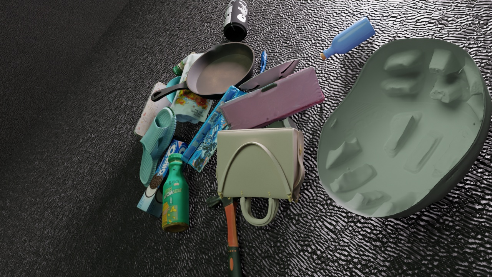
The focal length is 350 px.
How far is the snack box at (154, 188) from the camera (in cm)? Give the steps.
Endpoints: (175, 140), (147, 213)
Real span ≈ 22.9 cm
Span in the image = √((175 - 147)² + (213 - 140)²) = 78 px
Depth = focal length · real span / span in the image = 350 · 22.9 / 78 = 102.8 cm
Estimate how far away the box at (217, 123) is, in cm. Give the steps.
Endpoints: (242, 90), (190, 165)
Real span ≈ 24.5 cm
Span in the image = √((242 - 190)² + (165 - 90)²) = 91 px
Depth = focal length · real span / span in the image = 350 · 24.5 / 91 = 94.2 cm
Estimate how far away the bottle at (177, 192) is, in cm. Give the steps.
Endpoints: (175, 153), (175, 232)
Real span ≈ 20.9 cm
Span in the image = 232 - 153 = 79 px
Depth = focal length · real span / span in the image = 350 · 20.9 / 79 = 92.6 cm
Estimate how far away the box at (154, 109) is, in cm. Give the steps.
Endpoints: (165, 84), (141, 136)
Real span ≈ 20.8 cm
Span in the image = √((165 - 141)² + (136 - 84)²) = 57 px
Depth = focal length · real span / span in the image = 350 · 20.8 / 57 = 127.7 cm
